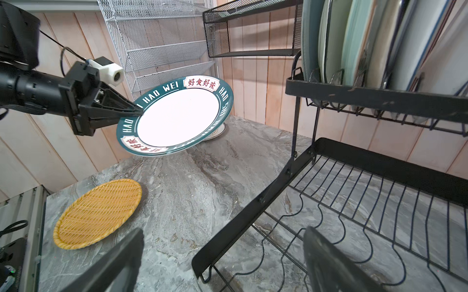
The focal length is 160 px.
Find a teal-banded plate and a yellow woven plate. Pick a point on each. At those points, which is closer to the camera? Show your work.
Teal-banded plate: at (186, 106), depth ≈ 31.1 cm
Yellow woven plate: at (98, 213), depth ≈ 38.9 cm
Comparison: 31.1 < 38.9
Answer: teal-banded plate
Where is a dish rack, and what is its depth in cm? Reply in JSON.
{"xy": [385, 207], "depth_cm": 31.9}
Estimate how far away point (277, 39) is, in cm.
54.5
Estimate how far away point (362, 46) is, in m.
0.149
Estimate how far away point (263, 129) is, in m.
0.640
